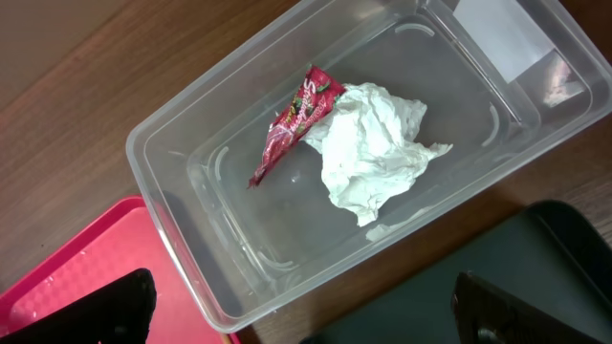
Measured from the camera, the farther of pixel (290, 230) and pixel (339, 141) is pixel (290, 230).
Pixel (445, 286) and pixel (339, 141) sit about 16.9 cm from each other.
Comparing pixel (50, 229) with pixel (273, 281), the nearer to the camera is pixel (273, 281).
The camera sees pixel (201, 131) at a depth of 32.0 cm.
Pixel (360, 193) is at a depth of 29.5 cm.
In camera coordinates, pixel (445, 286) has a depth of 29.1 cm.
